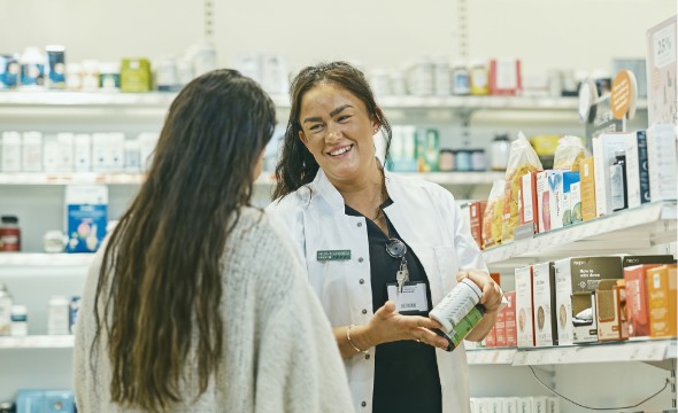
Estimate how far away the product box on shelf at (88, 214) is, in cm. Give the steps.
Edge pixels: (86, 185), (86, 252)
True span ≈ 33.9 cm
Span in the image = 252 − 185 = 67 px
Focal length ≈ 1040 px
Depth = focal length × true span / span in the image = 1040 × 33.9 / 67 = 526.2 cm
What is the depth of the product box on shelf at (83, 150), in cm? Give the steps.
Edge pixels: (82, 133), (82, 172)
True span ≈ 19.6 cm
Span in the image = 172 − 133 = 39 px
Depth = focal length × true span / span in the image = 1040 × 19.6 / 39 = 522.7 cm
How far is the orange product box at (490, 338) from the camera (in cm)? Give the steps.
Edge pixels: (494, 325), (493, 347)
True span ≈ 7.4 cm
Span in the image = √((494 − 493)² + (347 − 325)²) = 22 px
Depth = focal length × true span / span in the image = 1040 × 7.4 / 22 = 349.8 cm
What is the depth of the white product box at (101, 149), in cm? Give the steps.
Edge pixels: (99, 132), (100, 171)
True span ≈ 19.5 cm
Span in the image = √((100 − 99)² + (171 − 132)²) = 39 px
Depth = focal length × true span / span in the image = 1040 × 19.5 / 39 = 520.0 cm
